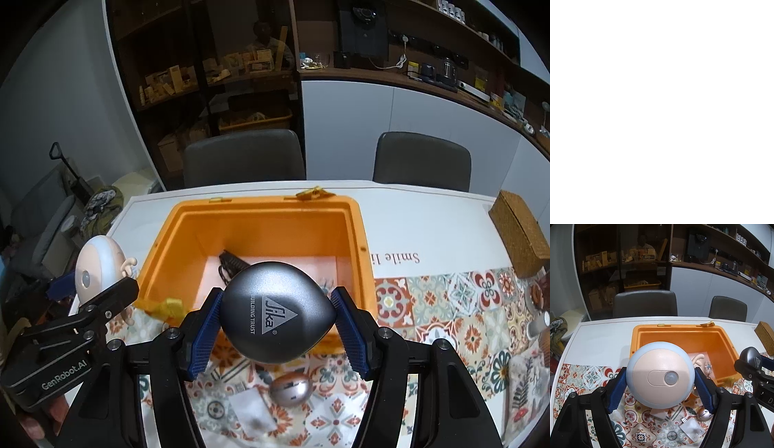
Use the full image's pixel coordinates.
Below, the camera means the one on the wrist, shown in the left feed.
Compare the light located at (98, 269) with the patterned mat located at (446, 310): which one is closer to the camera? The light
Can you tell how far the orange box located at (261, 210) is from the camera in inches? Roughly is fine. 12 in
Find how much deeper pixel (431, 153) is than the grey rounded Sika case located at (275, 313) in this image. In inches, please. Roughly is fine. 15 in
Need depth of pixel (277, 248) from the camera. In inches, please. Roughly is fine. 15 in
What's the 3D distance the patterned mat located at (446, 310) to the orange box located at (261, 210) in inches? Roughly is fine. 15 in
